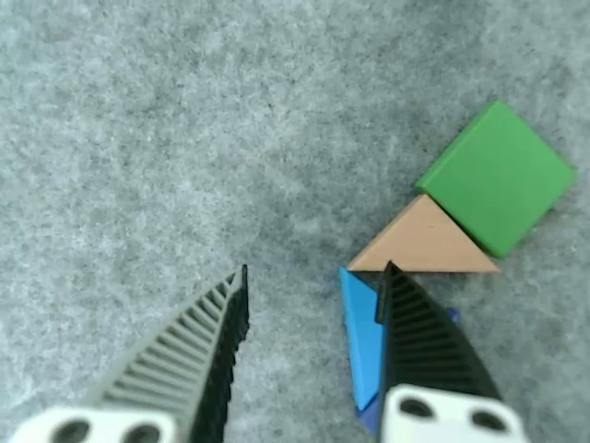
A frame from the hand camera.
Between the green square at pixel <498, 175> and the light blue triangle at pixel <361, 323>, the distance is 62 millimeters.
The z-distance from the camera to the point at <478, 281> is 140 millimeters.
Along the camera's viewing axis, the green square at pixel <498, 175> is 127 millimeters out.
From where the picture was taken, the tan triangle at pixel <424, 245> is about 130 millimeters away.
The range from the camera to the light blue triangle at pixel <361, 323> is 134 millimeters.
Measured from the camera, the point at <127, 100> is 135 millimeters away.
Taking depth into account, the point at <287, 128> and the tan triangle at pixel <424, 245> are 57 millimeters apart.
